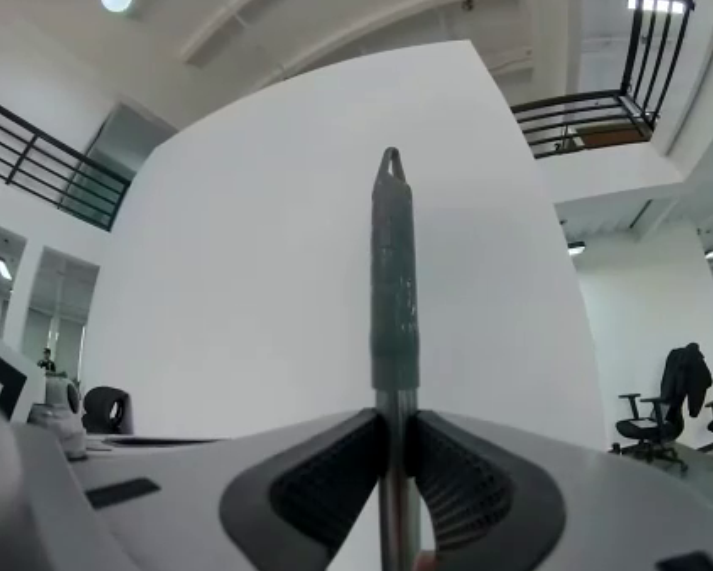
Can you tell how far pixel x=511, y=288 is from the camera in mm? Approximately 285 mm
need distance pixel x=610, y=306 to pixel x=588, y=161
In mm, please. Approximately 1730 mm
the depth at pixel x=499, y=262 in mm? Approximately 301 mm
